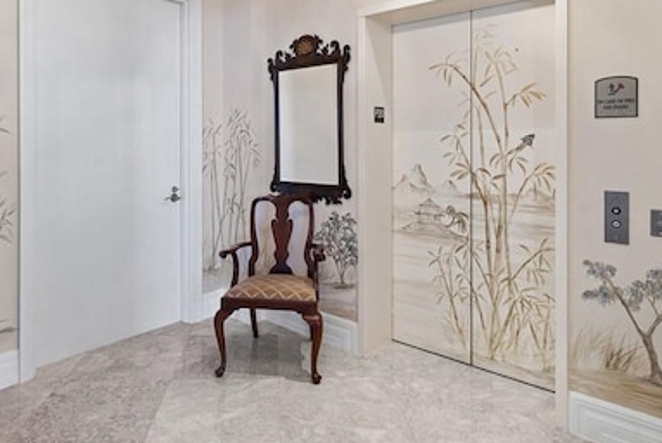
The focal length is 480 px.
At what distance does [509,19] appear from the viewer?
2629 millimetres

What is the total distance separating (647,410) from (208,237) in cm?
273

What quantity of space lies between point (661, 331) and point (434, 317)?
121 cm

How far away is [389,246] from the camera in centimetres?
327

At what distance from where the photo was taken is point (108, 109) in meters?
2.99

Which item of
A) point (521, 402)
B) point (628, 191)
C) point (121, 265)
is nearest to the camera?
point (628, 191)

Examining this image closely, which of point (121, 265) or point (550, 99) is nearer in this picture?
point (550, 99)

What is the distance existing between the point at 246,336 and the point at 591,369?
207cm

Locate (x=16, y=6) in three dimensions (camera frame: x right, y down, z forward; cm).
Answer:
(-178, -121, 243)

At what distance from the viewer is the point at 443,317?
10.3 feet

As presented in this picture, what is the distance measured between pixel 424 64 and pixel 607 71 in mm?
1064

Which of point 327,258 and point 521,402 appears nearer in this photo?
point 521,402

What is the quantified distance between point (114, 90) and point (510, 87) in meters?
2.46

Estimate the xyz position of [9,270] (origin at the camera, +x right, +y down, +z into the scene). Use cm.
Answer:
(-181, 27, 260)

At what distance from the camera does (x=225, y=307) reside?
9.20 feet

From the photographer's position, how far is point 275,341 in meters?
3.36

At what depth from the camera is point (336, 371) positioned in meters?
2.96

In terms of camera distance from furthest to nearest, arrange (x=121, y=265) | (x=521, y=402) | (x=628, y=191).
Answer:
(x=121, y=265) → (x=521, y=402) → (x=628, y=191)

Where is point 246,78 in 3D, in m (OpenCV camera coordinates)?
(-0.64, -1.08, 3.45)

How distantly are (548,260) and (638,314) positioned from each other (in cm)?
52

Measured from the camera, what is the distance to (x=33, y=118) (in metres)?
2.59

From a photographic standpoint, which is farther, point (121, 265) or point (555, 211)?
point (121, 265)

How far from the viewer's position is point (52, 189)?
9.07 feet
